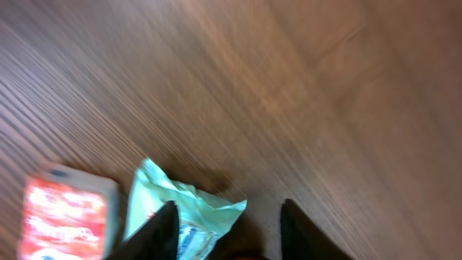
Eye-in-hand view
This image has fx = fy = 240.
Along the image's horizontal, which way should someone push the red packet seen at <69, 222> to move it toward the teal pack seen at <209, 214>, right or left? Right.
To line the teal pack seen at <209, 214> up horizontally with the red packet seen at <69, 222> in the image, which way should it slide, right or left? Left.
